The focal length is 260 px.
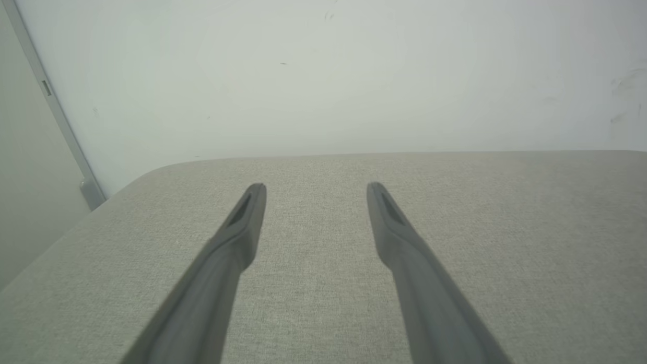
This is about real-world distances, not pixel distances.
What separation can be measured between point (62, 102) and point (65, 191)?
9.63 inches

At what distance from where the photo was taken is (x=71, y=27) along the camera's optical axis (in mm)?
552

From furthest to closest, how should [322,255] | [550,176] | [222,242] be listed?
[550,176] → [322,255] → [222,242]

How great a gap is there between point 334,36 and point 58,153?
787mm

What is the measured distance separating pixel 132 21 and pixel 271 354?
72.3cm

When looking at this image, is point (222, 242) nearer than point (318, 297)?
Yes

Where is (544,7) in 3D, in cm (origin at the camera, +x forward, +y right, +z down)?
(49.9, 47.7, -37.7)

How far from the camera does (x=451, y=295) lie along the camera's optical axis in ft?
0.20

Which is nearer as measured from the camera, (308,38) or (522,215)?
(522,215)

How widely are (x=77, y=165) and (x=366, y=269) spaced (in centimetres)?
89.2

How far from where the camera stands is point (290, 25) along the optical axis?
21.36 inches

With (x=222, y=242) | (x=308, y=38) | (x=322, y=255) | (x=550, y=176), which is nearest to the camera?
(x=222, y=242)

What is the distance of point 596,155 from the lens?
1.518 ft

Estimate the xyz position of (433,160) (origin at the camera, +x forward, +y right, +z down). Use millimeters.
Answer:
(459, 201, -39)

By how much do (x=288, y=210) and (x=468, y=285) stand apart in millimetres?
217

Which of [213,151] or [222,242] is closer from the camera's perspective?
[222,242]

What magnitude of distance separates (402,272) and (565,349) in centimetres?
22.8

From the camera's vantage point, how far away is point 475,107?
24.26 inches

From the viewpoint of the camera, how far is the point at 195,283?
0.210 feet

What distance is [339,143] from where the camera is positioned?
677 millimetres

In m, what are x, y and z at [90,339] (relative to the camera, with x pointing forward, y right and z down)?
(0.211, -0.200, 0.136)

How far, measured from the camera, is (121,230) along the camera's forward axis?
0.33 meters

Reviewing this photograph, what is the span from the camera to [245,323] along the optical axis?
21.7 centimetres
